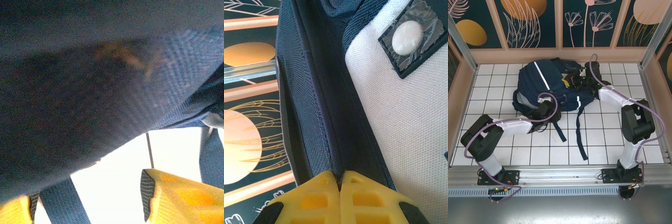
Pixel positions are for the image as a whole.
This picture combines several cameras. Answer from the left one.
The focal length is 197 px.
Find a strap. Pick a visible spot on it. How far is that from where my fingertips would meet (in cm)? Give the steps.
Where the fingertips would meet: pixel (89, 177), depth ≈ 9.4 cm
Strap: pixel (63, 204), depth ≈ 13.3 cm
Ahead = object depth − fingertip depth = 13.3 − 9.4 = 3.9 cm
Right of the fingertips ≈ -1.7 cm
Down from the fingertips ≈ 3.3 cm
Distance = √(ahead² + right² + down²) = √(3.9² + (-1.7)² + 3.3²) = 5.4 cm
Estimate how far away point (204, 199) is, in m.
0.069
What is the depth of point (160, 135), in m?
0.175
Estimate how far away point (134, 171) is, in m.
0.157
